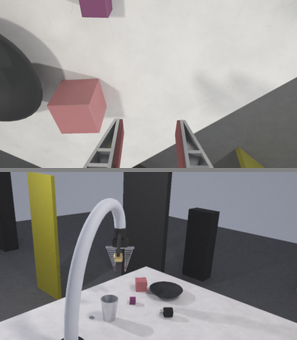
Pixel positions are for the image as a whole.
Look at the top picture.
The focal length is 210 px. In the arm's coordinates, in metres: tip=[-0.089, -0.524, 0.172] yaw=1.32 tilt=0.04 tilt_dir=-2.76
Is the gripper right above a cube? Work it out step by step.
Cube: pixel (95, 8)
Spot straight below the gripper: (153, 37)
Offset right in the image: about -0.056 m
Offset up in the image: about 0.041 m
Image right, in the arm's axes = (cos(yaw), sin(yaw)) = (cos(1.32), sin(1.32)) = (0.248, 0.969)
Image up, in the arm's axes = (-sin(yaw), cos(yaw)) = (-0.969, 0.248)
Move = offset right * image right + offset up * image up = -0.056 * (0.248, 0.969) + 0.041 * (-0.969, 0.248) = (-0.054, -0.044) m
New position = tip + move = (-0.089, -0.524) + (-0.054, -0.044) = (-0.143, -0.568) m
Distance to move = sqrt((-0.054)^2 + (-0.044)^2) = 0.070 m
Lined up (within 0.02 m)? 0.070 >= 0.02, so no
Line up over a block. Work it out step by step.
Block: pixel (78, 106)
Spot straight below the gripper: (153, 37)
Offset right in the image: about -0.086 m
Offset up in the image: about -0.066 m
Image right, in the arm's axes = (cos(yaw), sin(yaw)) = (cos(1.32), sin(1.32)) = (0.248, 0.969)
Image up, in the arm's axes = (-sin(yaw), cos(yaw)) = (-0.969, 0.248)
Move = offset right * image right + offset up * image up = -0.086 * (0.248, 0.969) + (-0.066) * (-0.969, 0.248) = (0.043, -0.100) m
New position = tip + move = (-0.089, -0.524) + (0.043, -0.100) = (-0.046, -0.624) m
Distance to move = sqrt(0.043^2 + (-0.100)^2) = 0.109 m
Lined up to begin with (within 0.02 m)? 0.109 >= 0.02, so no
